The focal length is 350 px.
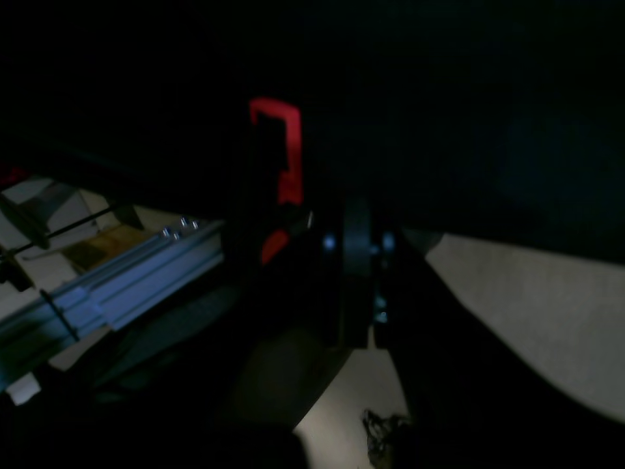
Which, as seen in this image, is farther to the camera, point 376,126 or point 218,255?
point 218,255

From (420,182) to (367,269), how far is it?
5.4 cm

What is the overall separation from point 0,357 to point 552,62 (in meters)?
0.44

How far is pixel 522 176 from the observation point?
0.11 metres

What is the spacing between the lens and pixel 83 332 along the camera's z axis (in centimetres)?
36.7

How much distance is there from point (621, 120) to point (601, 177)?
16mm

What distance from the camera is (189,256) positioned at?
1.371 feet

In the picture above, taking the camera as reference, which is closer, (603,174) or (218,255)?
(603,174)

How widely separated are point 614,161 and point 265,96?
5.29 inches

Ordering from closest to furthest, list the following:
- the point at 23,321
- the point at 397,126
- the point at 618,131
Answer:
1. the point at 618,131
2. the point at 397,126
3. the point at 23,321

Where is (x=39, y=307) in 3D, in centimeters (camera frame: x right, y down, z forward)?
(-25.1, 6.8, 35.6)

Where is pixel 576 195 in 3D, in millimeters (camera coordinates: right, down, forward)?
(79, -12, 98)

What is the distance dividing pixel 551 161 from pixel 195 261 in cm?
38.3

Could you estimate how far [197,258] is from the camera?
0.42 metres

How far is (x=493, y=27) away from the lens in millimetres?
94

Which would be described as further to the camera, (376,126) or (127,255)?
(127,255)

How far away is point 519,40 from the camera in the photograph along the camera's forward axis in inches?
3.61

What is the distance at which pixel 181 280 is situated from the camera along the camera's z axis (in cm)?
41.0

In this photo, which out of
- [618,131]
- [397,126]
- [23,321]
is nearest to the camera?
[618,131]

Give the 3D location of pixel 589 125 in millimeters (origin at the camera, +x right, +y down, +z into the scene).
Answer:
(76, -30, 89)

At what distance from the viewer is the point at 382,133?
134 mm

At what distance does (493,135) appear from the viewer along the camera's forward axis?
107 mm
